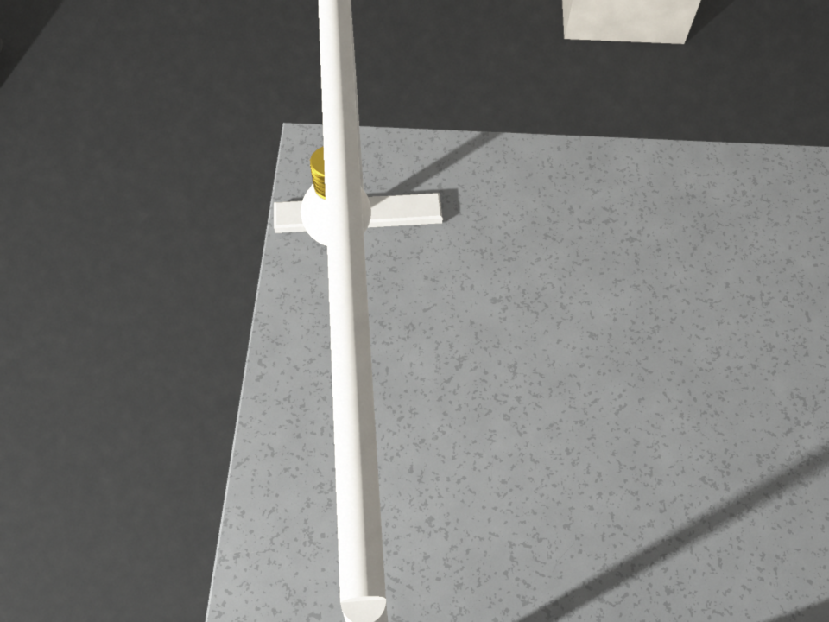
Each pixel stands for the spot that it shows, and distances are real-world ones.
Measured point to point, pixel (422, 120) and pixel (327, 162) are 6.0 feet apart.
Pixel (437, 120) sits 6.9 feet from the camera.
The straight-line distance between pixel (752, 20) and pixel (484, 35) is 2.4 feet.
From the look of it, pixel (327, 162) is 1.1 feet from the camera.
